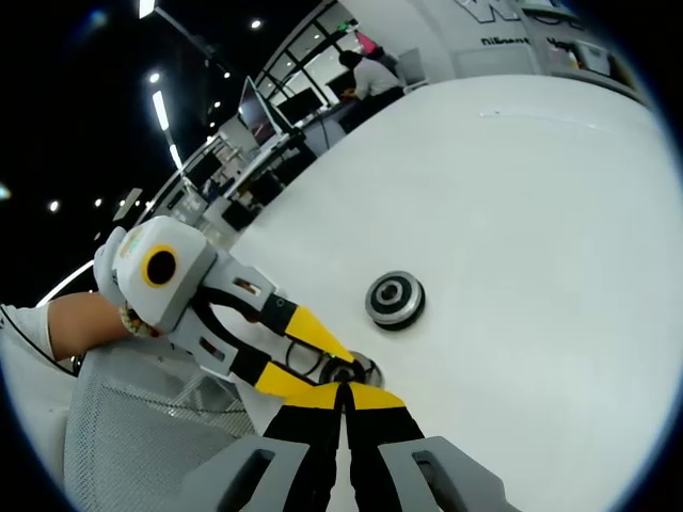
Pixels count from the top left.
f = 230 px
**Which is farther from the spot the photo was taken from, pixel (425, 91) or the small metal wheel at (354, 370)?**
pixel (425, 91)

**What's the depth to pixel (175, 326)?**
13.1 cm

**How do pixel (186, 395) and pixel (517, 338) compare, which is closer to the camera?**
pixel (517, 338)

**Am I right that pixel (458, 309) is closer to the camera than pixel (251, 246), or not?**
yes

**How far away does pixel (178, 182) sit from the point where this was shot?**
349.5 cm

